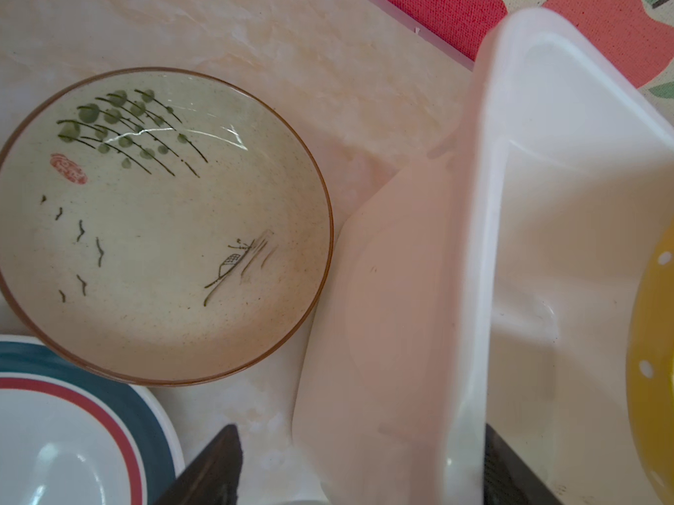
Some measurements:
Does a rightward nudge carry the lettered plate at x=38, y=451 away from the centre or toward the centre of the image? Toward the centre
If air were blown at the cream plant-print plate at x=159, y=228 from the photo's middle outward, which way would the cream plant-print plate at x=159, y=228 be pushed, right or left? Left
